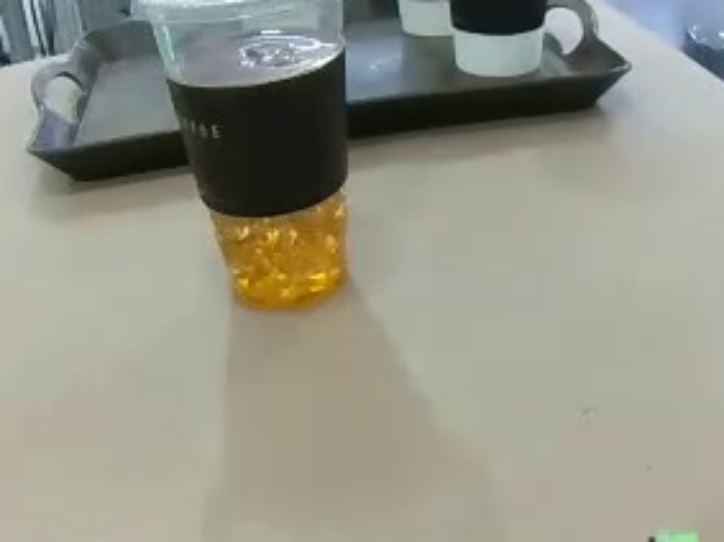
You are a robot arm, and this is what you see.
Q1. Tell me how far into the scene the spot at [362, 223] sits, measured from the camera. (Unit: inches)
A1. I'd estimate 18.7 inches.

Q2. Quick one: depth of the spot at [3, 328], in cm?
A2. About 42.0 centimeters.

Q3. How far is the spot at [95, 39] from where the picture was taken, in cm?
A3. That's 75.3 centimeters.

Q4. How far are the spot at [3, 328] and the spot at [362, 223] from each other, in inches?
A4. My estimate is 7.3 inches.

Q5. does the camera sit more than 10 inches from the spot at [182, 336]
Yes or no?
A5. yes

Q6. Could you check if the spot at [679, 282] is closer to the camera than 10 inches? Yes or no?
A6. no

